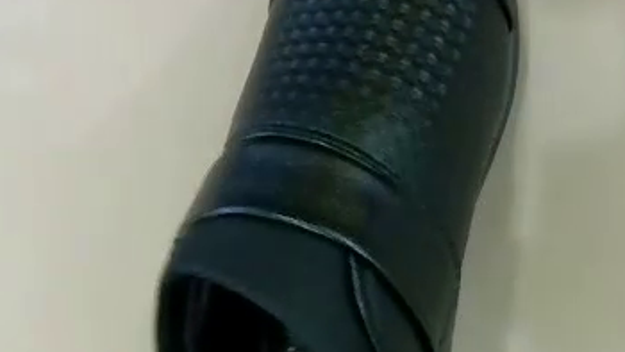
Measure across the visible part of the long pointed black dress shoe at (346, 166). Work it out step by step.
Physical size ≈ 6.7 cm
Edge pixels: (228, 139), (475, 197)
Size in pixels = √((475 − 228)² + (197 − 139)²) = 254 px
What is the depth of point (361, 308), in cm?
13.5
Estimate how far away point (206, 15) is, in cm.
25.0
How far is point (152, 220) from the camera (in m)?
0.290
